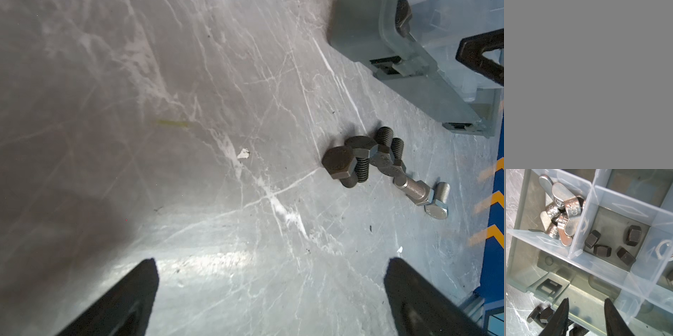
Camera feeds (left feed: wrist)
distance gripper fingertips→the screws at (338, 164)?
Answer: 9.7 cm
